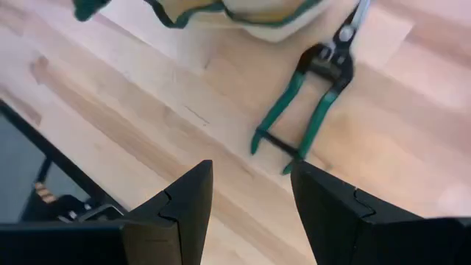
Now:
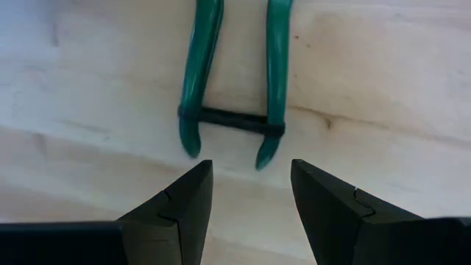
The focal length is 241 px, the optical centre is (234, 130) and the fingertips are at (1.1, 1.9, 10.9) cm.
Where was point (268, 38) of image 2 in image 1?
[314, 113]
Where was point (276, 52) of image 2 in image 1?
[315, 122]
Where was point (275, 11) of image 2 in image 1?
[322, 103]
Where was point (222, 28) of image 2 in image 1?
[293, 99]
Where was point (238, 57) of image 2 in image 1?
[295, 115]
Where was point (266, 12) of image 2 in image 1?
[318, 102]
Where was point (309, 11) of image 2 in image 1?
[338, 110]
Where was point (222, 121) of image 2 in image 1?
[274, 142]
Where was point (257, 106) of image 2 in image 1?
[294, 143]
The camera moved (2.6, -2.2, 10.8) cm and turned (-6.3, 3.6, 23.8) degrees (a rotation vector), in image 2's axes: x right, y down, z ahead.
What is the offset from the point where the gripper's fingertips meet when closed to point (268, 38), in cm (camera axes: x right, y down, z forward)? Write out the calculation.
Match in image 1: (314, 113)
Lens distortion: small
Corrected for the turn = (314, 113) rotated by (6.3, -3.6, -23.8) degrees = (280, 59)
Parallax in y = 59 − 38 = 21 px
Pixels from centre = 59 − 130 = -71 px
Depth = (focal length × move down − pixels from centre × move ahead) / parallax = (241 × (-2.2) − (-71) × 10.8) / 21 = (-530.2 − (-766.8)) / 21 = 236.6 / 21 = 11.3 cm
Right of the camera = (x − centre x) × depth / focal length = (268 − 234) × 11.3 / 241 = 1.6 cm
Down from the camera = (y − centre y) × depth / focal length = (38 − 130) × 11.3 / 241 = -4.3 cm
From the fingertips = (right, down, depth) − fingertips = (1.6, -4.3, 11.3) − (1.1, 1.9, 10.9) = (0.5, -6.2, 0.4) cm
Between the fingers? no
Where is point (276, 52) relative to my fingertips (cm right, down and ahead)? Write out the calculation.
Match in image 1: (315, 122)
Lens distortion: small
Corrected for the turn = (315, 122) rotated by (6.3, -3.6, -23.8) degrees = (285, 67)
Parallax in y = 67 − 52 = 15 px
Pixels from centre = 67 − 130 = -63 px
Depth = (focal length × move down − pixels from centre × move ahead) / parallax = (241 × (-2.2) − (-63) × 10.8) / 15 = (-530.2 − (-680.4)) / 15 = 150.2 / 15 = 10.0 cm
Right of the camera = (x − centre x) × depth / focal length = (276 − 234) × 10.0 / 241 = 1.7 cm
Down from the camera = (y − centre y) × depth / focal length = (52 − 130) × 10.0 / 241 = -3.2 cm
From the fingertips = (right, down, depth) − fingertips = (1.7, -3.2, 10.0) − (1.1, 1.9, 10.9) = (0.6, -5.1, -0.9) cm
Between the fingers? no
